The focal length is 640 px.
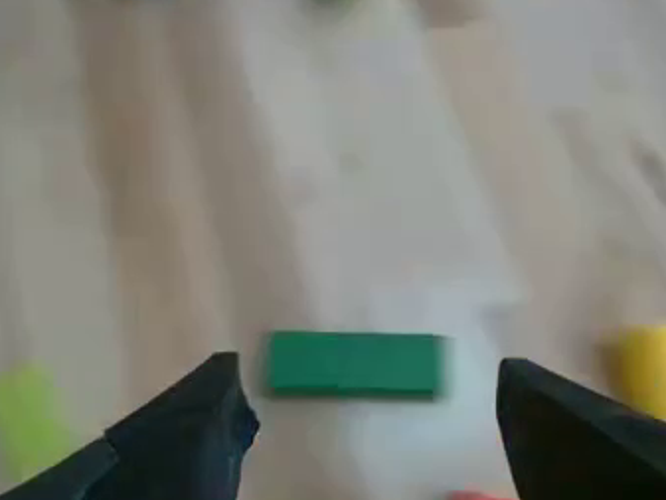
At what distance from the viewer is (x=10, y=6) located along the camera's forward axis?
0.344 meters

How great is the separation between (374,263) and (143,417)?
213 mm

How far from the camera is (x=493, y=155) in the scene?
0.310 metres

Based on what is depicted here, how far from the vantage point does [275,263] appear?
287 millimetres

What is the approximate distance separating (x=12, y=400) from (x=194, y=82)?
0.569 ft

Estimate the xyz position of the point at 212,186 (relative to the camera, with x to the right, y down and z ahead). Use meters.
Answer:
(-0.057, -0.030, 0.303)

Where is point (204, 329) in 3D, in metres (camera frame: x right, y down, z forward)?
(-0.056, 0.034, 0.276)

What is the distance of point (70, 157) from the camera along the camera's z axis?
1.011ft

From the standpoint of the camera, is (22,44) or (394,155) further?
(22,44)

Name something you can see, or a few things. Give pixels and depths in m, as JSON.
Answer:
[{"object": "green bar", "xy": [354, 362], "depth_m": 0.256}]

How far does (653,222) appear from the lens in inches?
11.68

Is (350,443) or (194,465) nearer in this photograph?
(194,465)

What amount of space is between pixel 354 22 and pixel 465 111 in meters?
0.077

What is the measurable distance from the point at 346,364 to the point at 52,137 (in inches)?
7.26

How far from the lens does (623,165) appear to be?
1.011 ft

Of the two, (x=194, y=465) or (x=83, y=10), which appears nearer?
(x=194, y=465)

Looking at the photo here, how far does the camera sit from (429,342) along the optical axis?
26.0 centimetres

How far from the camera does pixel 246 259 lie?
11.34 inches
